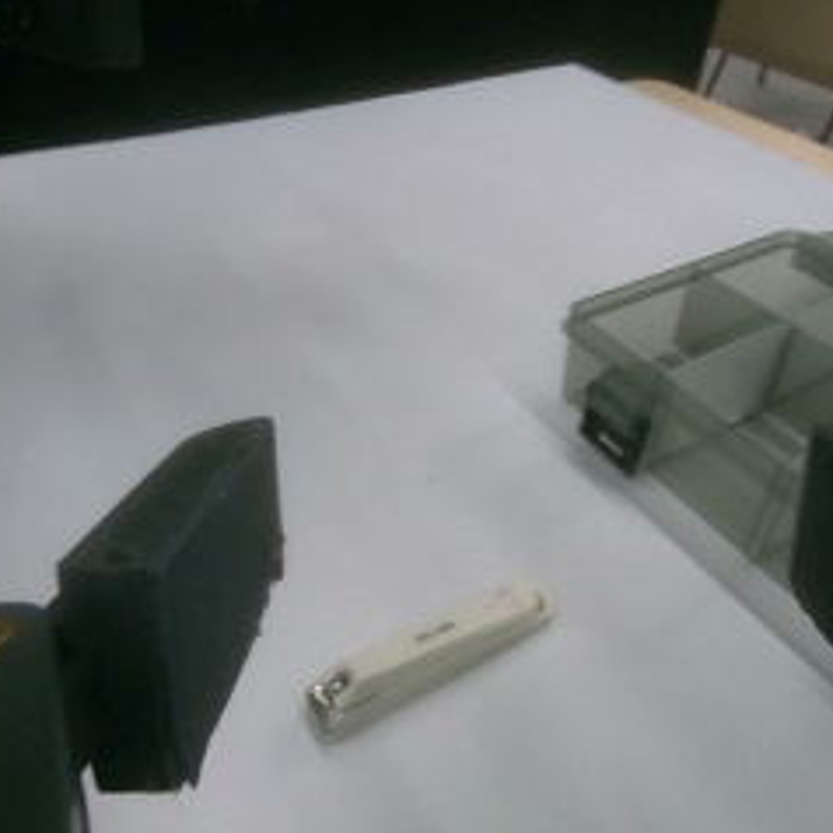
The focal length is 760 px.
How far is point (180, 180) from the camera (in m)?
0.43
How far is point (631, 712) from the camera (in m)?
0.20
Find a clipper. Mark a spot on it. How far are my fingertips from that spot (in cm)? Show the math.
Where the fingertips would meet: pixel (527, 457), depth ≈ 11.2 cm
Clipper: pixel (428, 656), depth ≈ 19.9 cm
Forward = object depth - fingertip depth = 19.9 - 11.2 = 8.7 cm
Right of the fingertips ≈ -1.9 cm
Down from the fingertips ≈ 5.7 cm
Total distance = √(forward² + right² + down²) = √(8.7² + (-1.9)² + 5.7²) = 10.6 cm
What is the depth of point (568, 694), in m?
0.20
